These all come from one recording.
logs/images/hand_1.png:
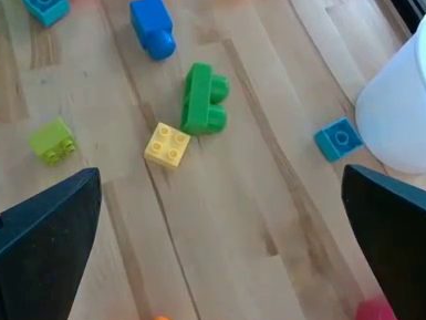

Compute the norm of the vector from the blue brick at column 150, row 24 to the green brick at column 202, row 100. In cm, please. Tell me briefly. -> roughly 9.2 cm
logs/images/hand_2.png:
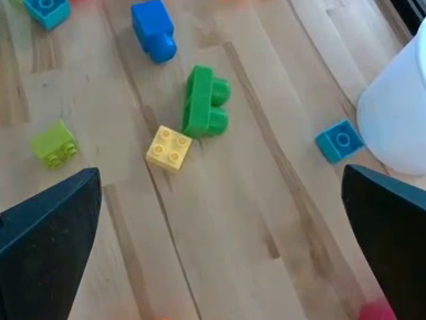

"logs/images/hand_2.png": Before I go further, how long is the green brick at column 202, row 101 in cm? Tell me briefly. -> It's 6.6 cm long.
